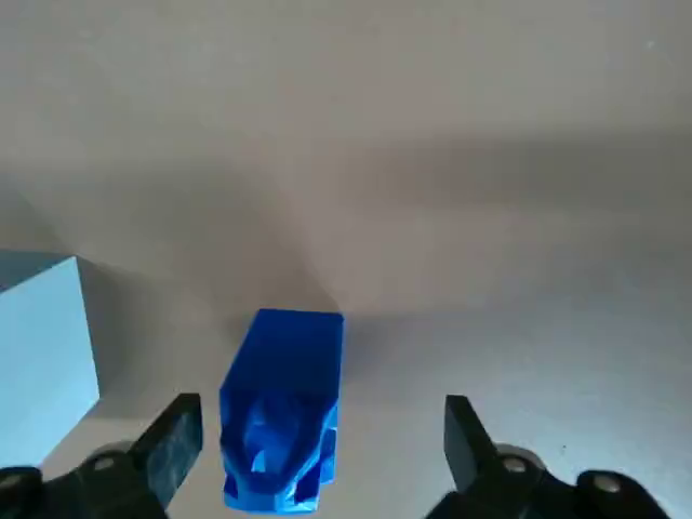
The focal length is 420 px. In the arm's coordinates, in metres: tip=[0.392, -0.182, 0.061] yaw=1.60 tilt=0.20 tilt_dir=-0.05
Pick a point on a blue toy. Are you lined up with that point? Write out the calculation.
Blue toy: pixel (281, 410)
Where the gripper would land: (325, 401)
Error right in the picture ≈ -0.015 m
Error up in the picture ≈ -0.001 m
Picture right, in the arm's axes = (cos(yaw), sin(yaw)) = (cos(1.60), sin(1.60)) = (-0.029, 1.000)
Picture up, in the arm's axes = (-sin(yaw), cos(yaw)) = (-1.000, -0.029)
Move = error right * picture right + error up * picture up = -0.015 * (-0.029, 1.000) + (-0.001) * (-1.000, -0.029) = (0.001, -0.015) m
New position = tip + move = (0.392, -0.182) + (0.001, -0.015) = (0.393, -0.197) m
Distance to move = sqrt(0.001^2 + (-0.015)^2) = 0.015 m
Lined up (within 0.02 m)? 0.015 < 0.02, so yes
